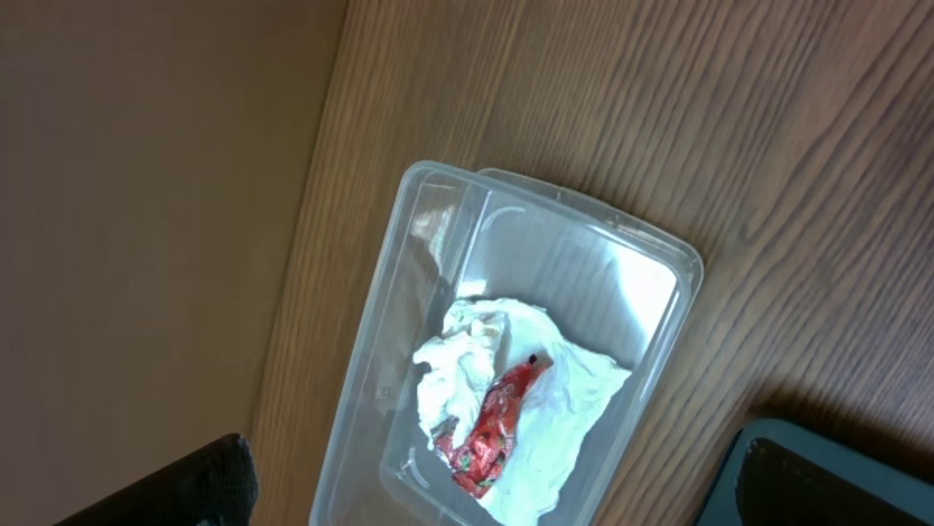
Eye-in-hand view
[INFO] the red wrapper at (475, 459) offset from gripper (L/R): Left 16 millimeters
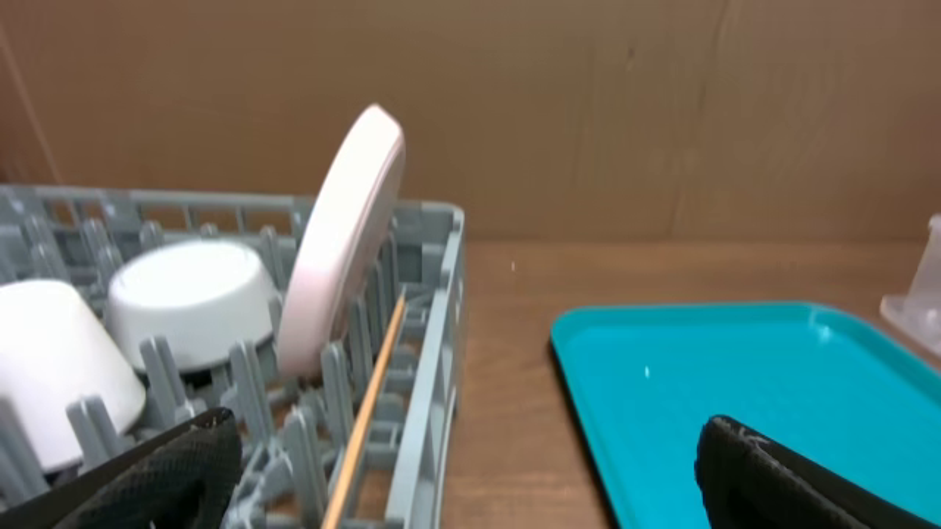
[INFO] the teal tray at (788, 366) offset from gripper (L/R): Right 273 millimeters
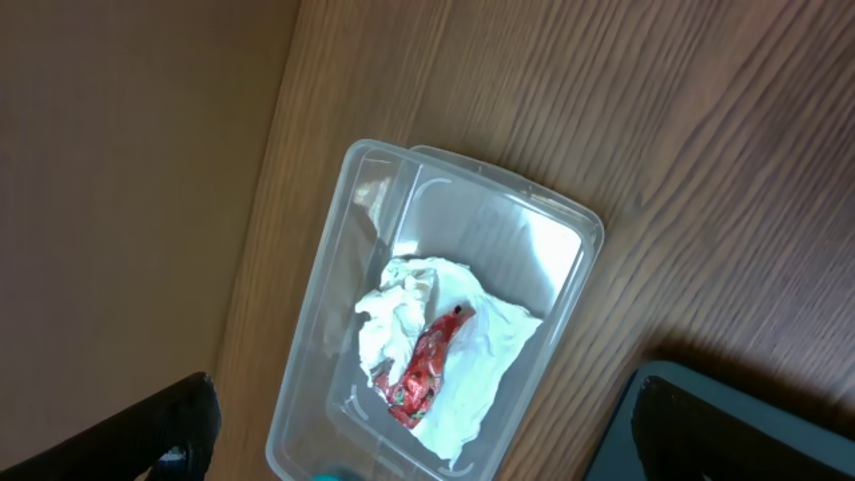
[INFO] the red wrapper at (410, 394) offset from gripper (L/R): Left 14 millimeters
